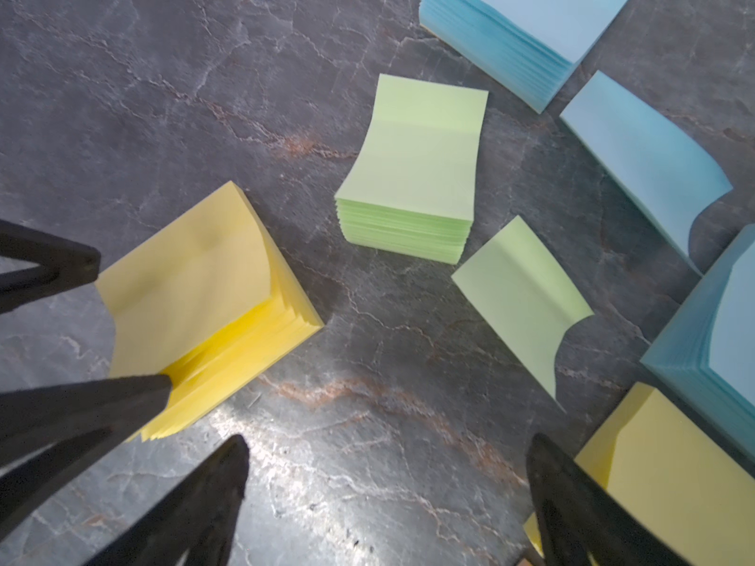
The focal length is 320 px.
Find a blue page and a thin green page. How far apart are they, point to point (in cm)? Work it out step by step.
Blue page: pixel (672, 179), depth: about 14.1 cm
Thin green page: pixel (512, 279), depth: about 14.6 cm
Gap in the image plane: about 8.1 cm
Depth gap = 14.6 - 14.1 = 0.5 cm
Straight-line distance = sqrt(gap in the image plane^2 + depth gap^2) = sqrt(8.1^2 + 0.5^2) = 8.1 cm
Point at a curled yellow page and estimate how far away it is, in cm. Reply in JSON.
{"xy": [660, 466], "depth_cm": 12.2}
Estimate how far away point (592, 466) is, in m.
0.13
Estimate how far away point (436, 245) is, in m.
0.13
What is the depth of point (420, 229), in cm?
12.1
